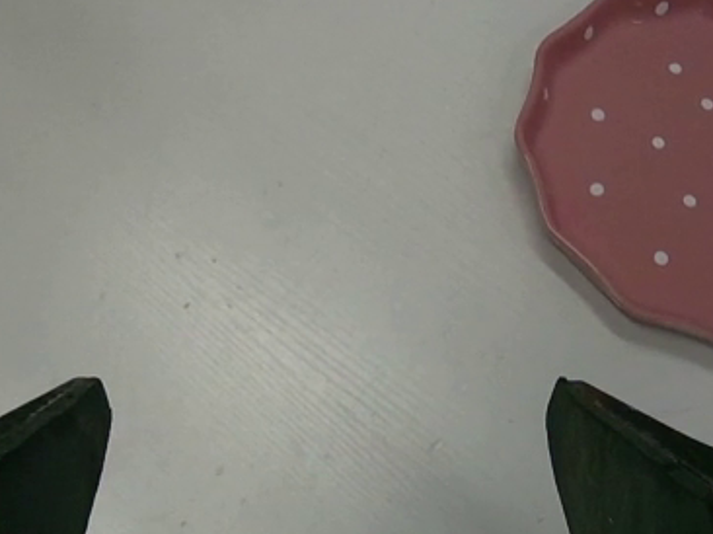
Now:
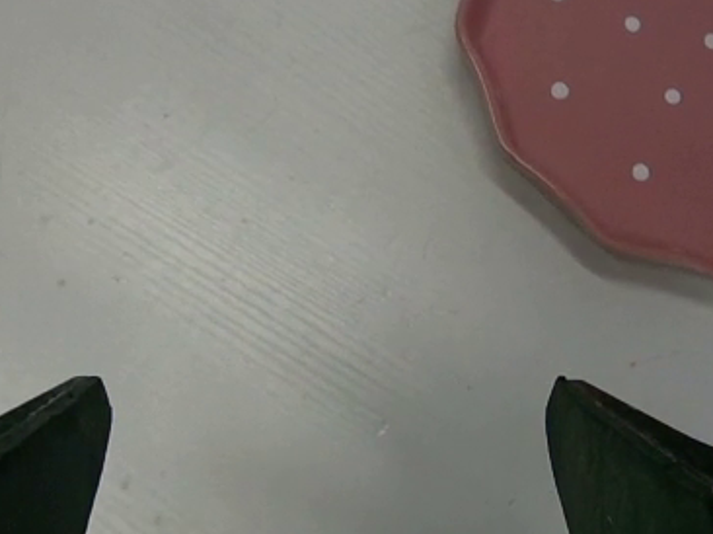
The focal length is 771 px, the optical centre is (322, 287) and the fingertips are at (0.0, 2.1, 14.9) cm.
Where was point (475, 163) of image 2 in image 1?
[525, 242]
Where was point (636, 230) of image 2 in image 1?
[655, 304]
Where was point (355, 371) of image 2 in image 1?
[415, 397]
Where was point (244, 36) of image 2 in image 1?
[347, 131]
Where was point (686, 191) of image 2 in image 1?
[699, 276]
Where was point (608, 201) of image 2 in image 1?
[633, 279]
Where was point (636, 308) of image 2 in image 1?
[653, 369]
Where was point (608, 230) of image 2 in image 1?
[632, 301]
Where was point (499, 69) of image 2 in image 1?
[549, 170]
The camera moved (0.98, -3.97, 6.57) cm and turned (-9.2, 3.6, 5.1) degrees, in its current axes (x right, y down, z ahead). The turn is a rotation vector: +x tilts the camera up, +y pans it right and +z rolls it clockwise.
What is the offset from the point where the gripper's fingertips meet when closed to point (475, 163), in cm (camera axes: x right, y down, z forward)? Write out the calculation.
Match in image 1: (525, 242)
Lens distortion: small
Without the rotation = (525, 242) rotated by (9.2, -3.6, -5.1) degrees = (468, 101)
Shift in y = 101 − 163 = -62 px
Pixels from centre = 101 − 287 = -186 px
Depth = (focal length × move down − pixels from centre × move ahead) ÷ shift = (771 × (-3.97) − (-186) × 6.57) ÷ (-62) = (-3060.87 − (-1222.02)) ÷ (-62) = -1838.85 ÷ (-62) = 29.7 cm
Right of the camera = (x − centre x) × depth ÷ focal length = (475 − 322) × 29.7 ÷ 771 = 5.9 cm
Down from the camera = (y − centre y) × depth ÷ focal length = (163 − 287) × 29.7 ÷ 771 = -4.8 cm
Offset = (right, down, depth) − fingertips = (5.9, -4.8, 29.7) − (0.0, 2.1, 14.9) = (5.9, -6.9, 14.8) cm
Between the fingers? no
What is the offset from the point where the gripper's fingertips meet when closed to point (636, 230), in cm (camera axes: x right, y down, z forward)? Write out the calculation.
Match in image 1: (655, 304)
Lens distortion: small
Without the rotation = (655, 304) rotated by (9.2, -3.6, -5.1) degrees = (597, 153)
Shift in y = 153 − 230 = -77 px
Pixels from centre = 153 − 287 = -134 px
Depth = (focal length × move down − pixels from centre × move ahead) ÷ shift = (771 × (-3.97) − (-134) × 6.57) ÷ (-77) = (-3060.87 − (-880.38)) ÷ (-77) = -2180.49 ÷ (-77) = 28.3 cm
Right of the camera = (x − centre x) × depth ÷ focal length = (636 − 322) × 28.3 ÷ 771 = 11.5 cm
Down from the camera = (y − centre y) × depth ÷ focal length = (230 − 287) × 28.3 ÷ 771 = -2.1 cm
Offset = (right, down, depth) − fingertips = (11.5, -2.1, 28.3) − (0.0, 2.1, 14.9) = (11.5, -4.2, 13.4) cm
Between the fingers? no
